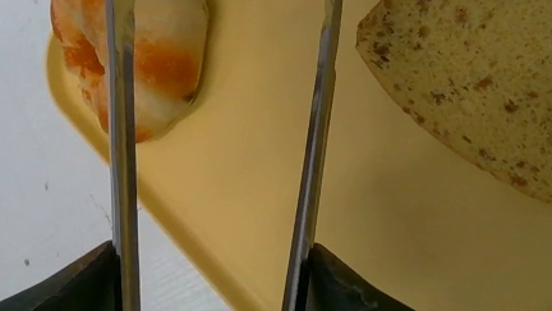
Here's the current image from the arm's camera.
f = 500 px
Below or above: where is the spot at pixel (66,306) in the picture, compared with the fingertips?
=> Below.
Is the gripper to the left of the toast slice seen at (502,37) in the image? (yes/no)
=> Yes.
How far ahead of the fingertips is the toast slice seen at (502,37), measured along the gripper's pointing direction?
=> 68 mm.
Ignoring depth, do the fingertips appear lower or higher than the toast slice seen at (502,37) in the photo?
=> Lower.
